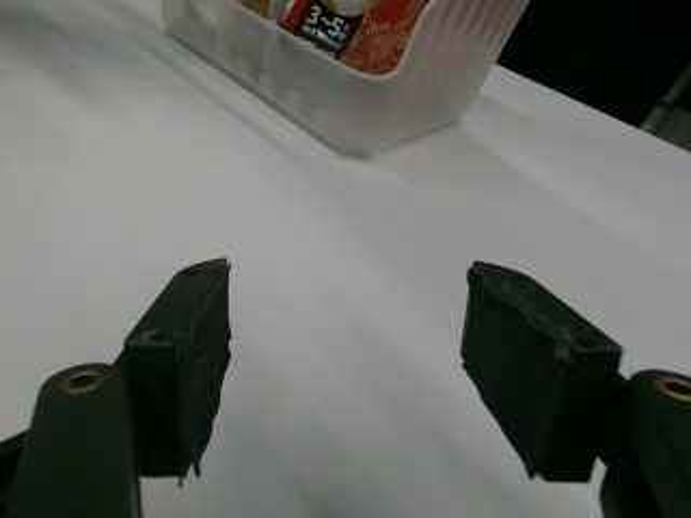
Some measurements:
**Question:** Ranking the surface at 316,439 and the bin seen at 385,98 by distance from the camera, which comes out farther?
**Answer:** The bin seen at 385,98

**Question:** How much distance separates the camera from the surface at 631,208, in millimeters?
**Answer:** ~308mm

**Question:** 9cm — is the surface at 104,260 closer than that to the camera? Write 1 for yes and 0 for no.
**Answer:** 0

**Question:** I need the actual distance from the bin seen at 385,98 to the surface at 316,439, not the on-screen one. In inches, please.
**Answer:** ~6.8in

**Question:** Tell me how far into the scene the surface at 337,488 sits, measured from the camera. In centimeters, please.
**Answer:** ~14.1cm

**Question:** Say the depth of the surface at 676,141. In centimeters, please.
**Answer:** ~148.1cm

